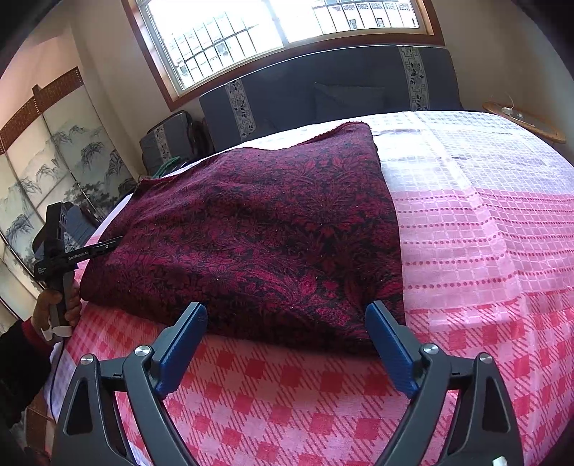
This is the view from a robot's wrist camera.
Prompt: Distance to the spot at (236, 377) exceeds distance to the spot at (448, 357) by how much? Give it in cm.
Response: 6.6 centimetres.

